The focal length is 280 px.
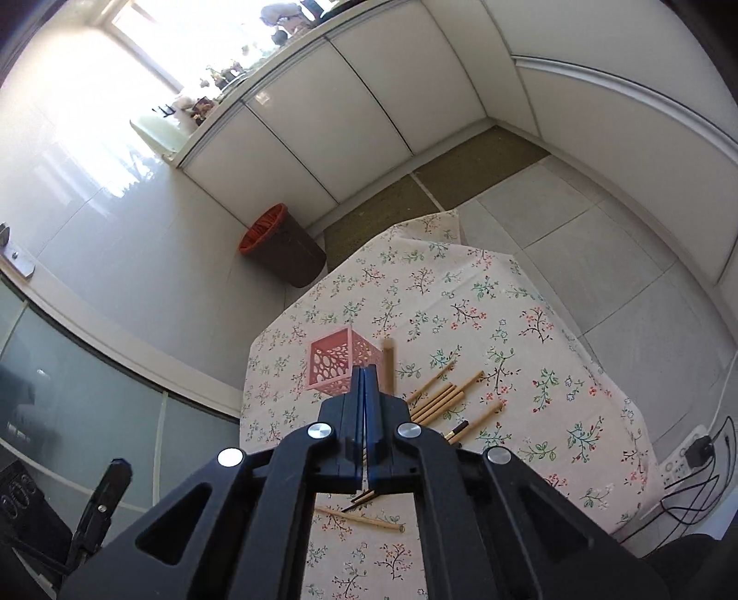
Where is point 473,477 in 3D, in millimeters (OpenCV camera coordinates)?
(31, 49, 66)

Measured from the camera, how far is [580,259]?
1.835ft

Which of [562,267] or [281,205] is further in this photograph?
[281,205]

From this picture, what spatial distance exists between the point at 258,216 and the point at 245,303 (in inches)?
17.99

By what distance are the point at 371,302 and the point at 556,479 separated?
0.414m

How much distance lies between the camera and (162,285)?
2.239 ft

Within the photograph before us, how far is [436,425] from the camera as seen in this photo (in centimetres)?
33.6

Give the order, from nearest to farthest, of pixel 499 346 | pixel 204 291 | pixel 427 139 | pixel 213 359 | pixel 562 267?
pixel 499 346
pixel 562 267
pixel 213 359
pixel 204 291
pixel 427 139

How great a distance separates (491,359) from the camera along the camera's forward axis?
0.339m

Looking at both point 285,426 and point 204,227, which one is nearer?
point 285,426

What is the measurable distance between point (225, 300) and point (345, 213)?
2.270 ft

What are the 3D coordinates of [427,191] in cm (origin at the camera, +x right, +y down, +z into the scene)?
(25.4, -45.7, 106.0)

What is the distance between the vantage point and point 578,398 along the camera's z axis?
24.4 centimetres

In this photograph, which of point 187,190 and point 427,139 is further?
point 427,139

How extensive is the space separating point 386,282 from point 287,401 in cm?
29.7

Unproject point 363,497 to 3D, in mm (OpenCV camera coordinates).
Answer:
(-1, 267, 329)

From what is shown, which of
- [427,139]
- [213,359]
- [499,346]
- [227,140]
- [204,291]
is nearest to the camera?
[499,346]

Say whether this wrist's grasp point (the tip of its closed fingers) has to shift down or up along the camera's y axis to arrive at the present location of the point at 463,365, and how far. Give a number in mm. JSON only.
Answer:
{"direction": "down", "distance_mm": 44}

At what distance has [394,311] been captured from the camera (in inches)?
18.96

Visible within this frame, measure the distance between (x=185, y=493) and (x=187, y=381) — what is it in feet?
1.931

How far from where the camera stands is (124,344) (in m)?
0.413

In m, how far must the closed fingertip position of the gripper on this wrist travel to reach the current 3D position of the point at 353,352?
0.227

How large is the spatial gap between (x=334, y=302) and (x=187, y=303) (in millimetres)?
510

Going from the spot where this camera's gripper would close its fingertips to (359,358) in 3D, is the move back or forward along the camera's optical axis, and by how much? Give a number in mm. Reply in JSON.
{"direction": "forward", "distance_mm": 239}

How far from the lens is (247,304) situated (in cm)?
100.1

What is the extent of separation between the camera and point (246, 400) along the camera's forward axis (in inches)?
23.28

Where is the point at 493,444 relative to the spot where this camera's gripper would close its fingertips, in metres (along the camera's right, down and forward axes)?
(0.151, 0.127, 0.151)
